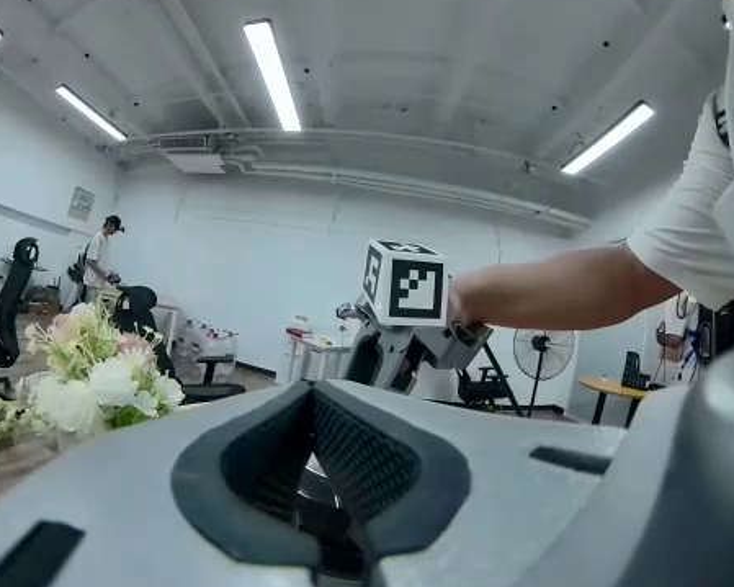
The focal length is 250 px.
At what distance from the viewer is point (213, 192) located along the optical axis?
3.409 meters

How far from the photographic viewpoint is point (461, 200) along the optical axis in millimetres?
3339

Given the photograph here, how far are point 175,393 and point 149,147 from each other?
15.932 feet

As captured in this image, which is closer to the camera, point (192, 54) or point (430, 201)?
point (192, 54)

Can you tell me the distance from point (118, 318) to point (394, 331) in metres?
1.392

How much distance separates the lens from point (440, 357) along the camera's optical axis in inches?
10.12

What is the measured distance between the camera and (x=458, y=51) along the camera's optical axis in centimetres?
199.0

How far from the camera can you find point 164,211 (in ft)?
10.781

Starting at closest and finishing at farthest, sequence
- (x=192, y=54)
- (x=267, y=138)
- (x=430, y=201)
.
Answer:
(x=192, y=54) → (x=267, y=138) → (x=430, y=201)

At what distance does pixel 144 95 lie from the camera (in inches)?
75.19

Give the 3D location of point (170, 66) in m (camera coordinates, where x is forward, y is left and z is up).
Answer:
(1.616, 2.247, 2.781)

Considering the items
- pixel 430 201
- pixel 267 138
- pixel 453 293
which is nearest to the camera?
pixel 453 293

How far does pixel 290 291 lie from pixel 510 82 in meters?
4.030

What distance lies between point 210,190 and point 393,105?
128.42 inches

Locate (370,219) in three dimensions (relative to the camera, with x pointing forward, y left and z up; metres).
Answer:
(3.599, -0.071, 1.087)

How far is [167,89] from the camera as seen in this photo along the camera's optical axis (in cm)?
193.9

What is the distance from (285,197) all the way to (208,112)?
6.011 ft

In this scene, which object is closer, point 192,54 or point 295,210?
point 192,54

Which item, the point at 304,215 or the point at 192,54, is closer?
the point at 192,54

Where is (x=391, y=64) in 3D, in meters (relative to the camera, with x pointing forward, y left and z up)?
(2.228, -0.439, 2.628)

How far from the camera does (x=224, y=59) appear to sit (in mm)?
1798

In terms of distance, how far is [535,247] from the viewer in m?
3.807

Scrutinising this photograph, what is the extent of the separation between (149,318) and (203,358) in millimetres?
459
